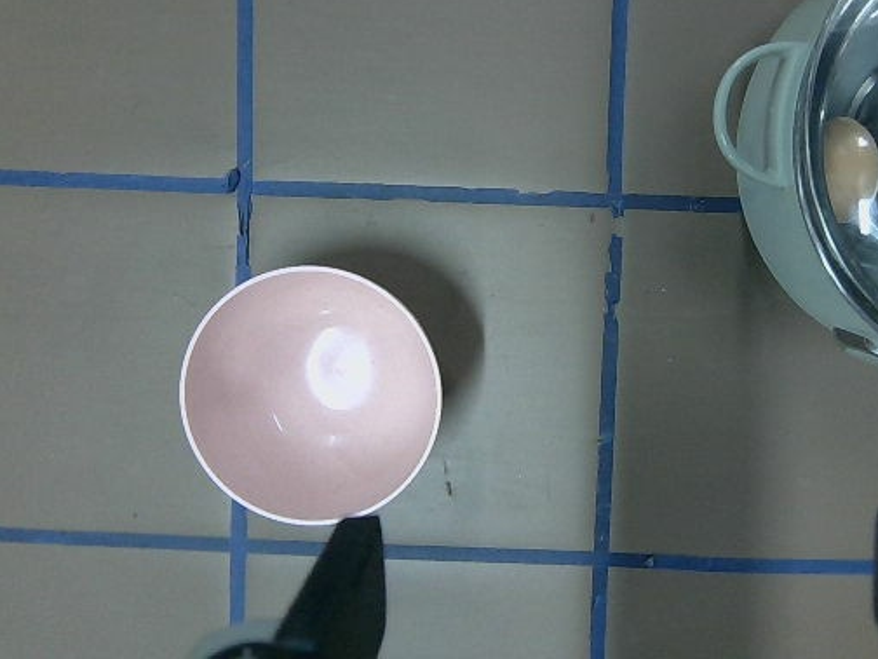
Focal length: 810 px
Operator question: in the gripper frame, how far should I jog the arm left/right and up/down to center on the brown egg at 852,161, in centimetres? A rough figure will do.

right: 14 centimetres / up: 7 centimetres

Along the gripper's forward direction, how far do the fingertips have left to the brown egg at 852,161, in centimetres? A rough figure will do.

about 29 centimetres

